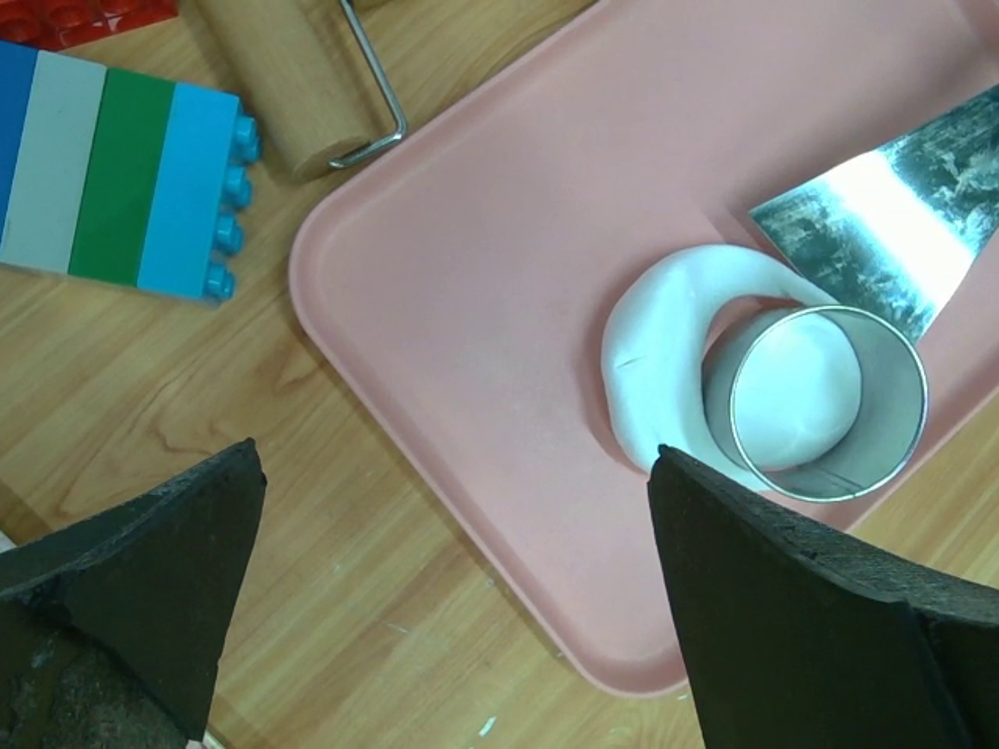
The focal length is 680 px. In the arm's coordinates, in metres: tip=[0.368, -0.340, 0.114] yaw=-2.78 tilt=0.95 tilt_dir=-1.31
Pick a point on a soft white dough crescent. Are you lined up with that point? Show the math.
Soft white dough crescent: at (654, 344)
Going straight down, the gripper lands at: (416, 442)
Offset right in the image ≈ 0.083 m
Offset up in the image ≈ 0.036 m
Image right, in the arm's axes = (cos(yaw), sin(yaw)) = (cos(-2.78), sin(-2.78)) = (-0.935, -0.354)
Image up, in the arm's axes = (-sin(yaw), cos(yaw)) = (0.354, -0.935)
Move = offset right · image right + offset up · image up = 0.083 · (-0.935, -0.354) + 0.036 · (0.354, -0.935) = (-0.065, -0.063) m
Goal = tip + move = (0.368, -0.340) + (-0.065, -0.063) = (0.303, -0.403) m
Length of the move = √((-0.065)² + (-0.063)²) = 0.091 m
Lined up (within 0.02 m)? 0.091 ≥ 0.02, so no
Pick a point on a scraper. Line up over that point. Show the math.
Scraper: at (884, 227)
Going straight down, the gripper lands at: (416, 442)
Offset right in the image ≈ 0.184 m
Offset up in the image ≈ 0.086 m
Image right, in the arm's axes = (cos(yaw), sin(yaw)) = (cos(-2.78), sin(-2.78)) = (-0.935, -0.354)
Image up, in the arm's axes = (-sin(yaw), cos(yaw)) = (0.354, -0.935)
Move = offset right · image right + offset up · image up = 0.184 · (-0.935, -0.354) + 0.086 · (0.354, -0.935) = (-0.142, -0.146) m
Goal = tip + move = (0.368, -0.340) + (-0.142, -0.146) = (0.226, -0.486) m
Length of the move = √((-0.142)² + (-0.146)²) = 0.204 m
Lined up already (within 0.02 m)? 0.204 ≥ 0.02, so no
